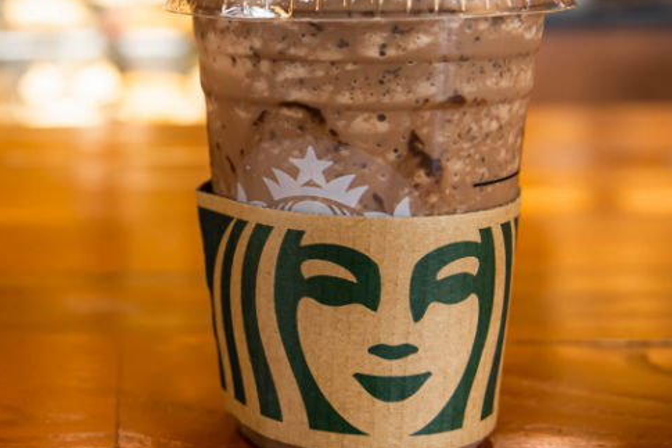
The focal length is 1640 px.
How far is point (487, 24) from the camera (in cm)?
41.3
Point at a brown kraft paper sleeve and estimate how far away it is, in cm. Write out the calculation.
Location: (359, 323)
Opposite edges: (212, 298), (500, 348)
Size in the image = sqrt((500 - 212)^2 + (348 - 298)^2) = 292 px
True size: about 7.5 cm
Distance from the camera = focal length * true size / size in the image = 1640 * 7.5 / 292 = 42.1 cm
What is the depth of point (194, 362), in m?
0.490
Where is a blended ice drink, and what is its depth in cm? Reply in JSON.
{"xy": [365, 129], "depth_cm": 41.1}
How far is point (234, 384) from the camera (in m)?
0.434
